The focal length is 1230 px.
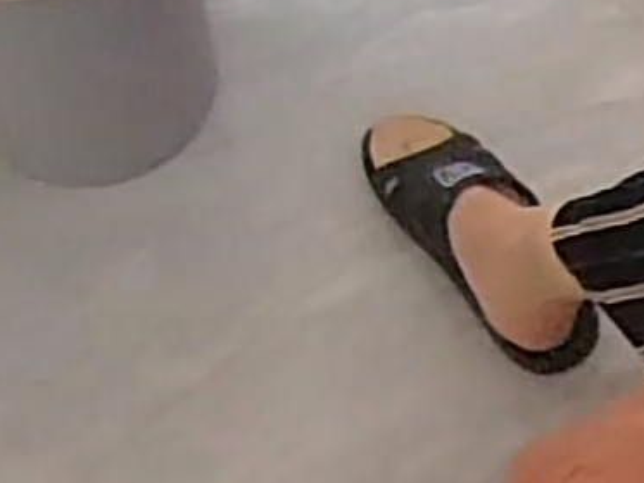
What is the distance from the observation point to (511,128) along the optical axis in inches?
40.92

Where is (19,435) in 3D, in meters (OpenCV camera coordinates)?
(-0.228, 0.146, 0.934)

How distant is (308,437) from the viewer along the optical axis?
92.3 centimetres

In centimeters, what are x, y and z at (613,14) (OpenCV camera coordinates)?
(25.9, -20.2, 108.9)

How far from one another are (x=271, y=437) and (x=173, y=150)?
0.871 feet

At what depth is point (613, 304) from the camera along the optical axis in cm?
81.1

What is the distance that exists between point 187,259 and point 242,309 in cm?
6.4

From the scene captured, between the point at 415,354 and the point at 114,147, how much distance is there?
0.307m

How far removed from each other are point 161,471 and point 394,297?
8.93 inches

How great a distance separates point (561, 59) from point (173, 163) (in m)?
0.349

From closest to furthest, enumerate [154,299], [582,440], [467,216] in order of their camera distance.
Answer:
[582,440] < [467,216] < [154,299]

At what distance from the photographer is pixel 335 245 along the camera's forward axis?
1.007m

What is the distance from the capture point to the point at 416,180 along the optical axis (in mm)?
981

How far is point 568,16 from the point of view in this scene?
3.581ft

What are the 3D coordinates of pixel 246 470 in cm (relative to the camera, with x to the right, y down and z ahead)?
(-5.6, 16.7, 91.0)

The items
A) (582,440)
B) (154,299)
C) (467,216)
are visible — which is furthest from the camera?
(154,299)

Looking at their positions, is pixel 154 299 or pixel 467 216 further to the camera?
pixel 154 299

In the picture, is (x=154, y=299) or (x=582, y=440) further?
(x=154, y=299)

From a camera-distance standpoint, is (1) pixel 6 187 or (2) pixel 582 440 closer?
(2) pixel 582 440

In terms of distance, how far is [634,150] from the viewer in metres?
1.032

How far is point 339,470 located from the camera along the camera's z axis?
91.1 cm

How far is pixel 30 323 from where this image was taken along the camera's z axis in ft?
3.192

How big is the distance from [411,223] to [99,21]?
12.34 inches
